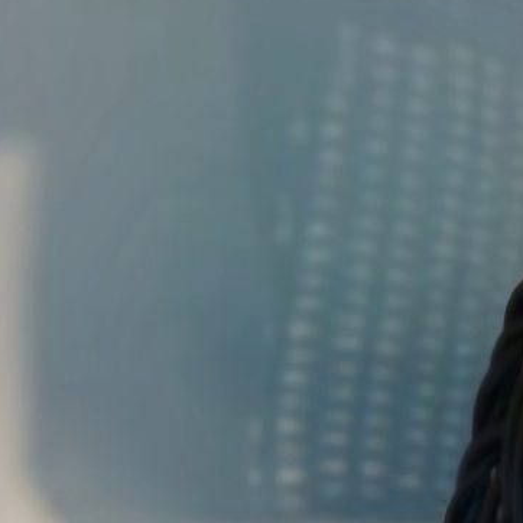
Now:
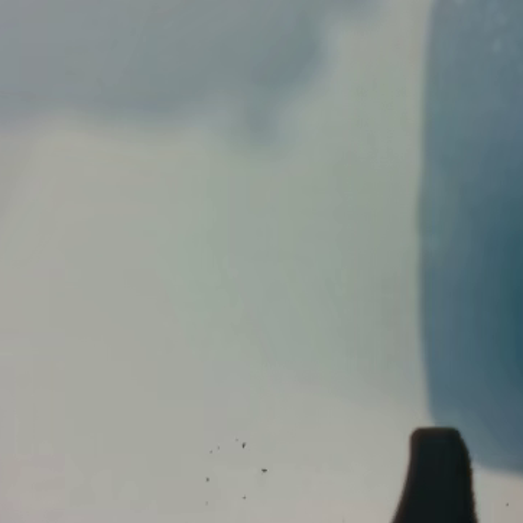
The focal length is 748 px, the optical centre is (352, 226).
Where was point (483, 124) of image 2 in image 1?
[441, 161]
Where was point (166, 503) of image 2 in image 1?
out of view
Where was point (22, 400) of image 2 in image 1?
out of view
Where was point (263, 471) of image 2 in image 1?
out of view
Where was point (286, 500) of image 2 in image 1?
out of view
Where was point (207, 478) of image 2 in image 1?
out of view
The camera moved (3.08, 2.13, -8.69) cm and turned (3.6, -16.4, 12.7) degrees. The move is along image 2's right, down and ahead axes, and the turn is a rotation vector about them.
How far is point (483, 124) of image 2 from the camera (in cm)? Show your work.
Same point in image 1: (441, 161)
Lens distortion: small
With the camera's turn undone = (441, 161) rotated by (-3.6, 16.4, -12.7) degrees = (657, 161)
Disparity in x = 657 − 483 = 174 px
Pixels from centre = 657 − 352 = 305 px
Depth = (focal length × move right − pixels from centre × move ahead) ÷ disparity = (748 × 3.08 − 305 × (-8.69)) ÷ 174 = (2303.84 − (-2650.45)) ÷ 174 = 4954.29 ÷ 174 = 28.5 cm
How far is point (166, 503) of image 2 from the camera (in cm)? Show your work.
Same point in image 1: out of view, so can't triangulate
Depth by eye ≈ 25.0 cm
